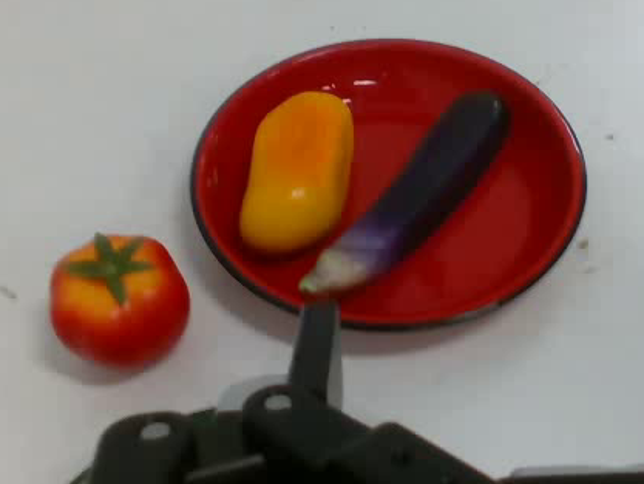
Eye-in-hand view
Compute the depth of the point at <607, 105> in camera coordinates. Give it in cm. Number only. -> 63.5
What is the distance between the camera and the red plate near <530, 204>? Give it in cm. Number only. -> 57.7
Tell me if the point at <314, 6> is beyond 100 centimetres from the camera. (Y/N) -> N.
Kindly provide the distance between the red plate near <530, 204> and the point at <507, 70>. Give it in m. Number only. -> 0.104
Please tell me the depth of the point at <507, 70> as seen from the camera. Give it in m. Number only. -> 0.622
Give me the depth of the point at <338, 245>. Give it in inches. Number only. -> 20.9
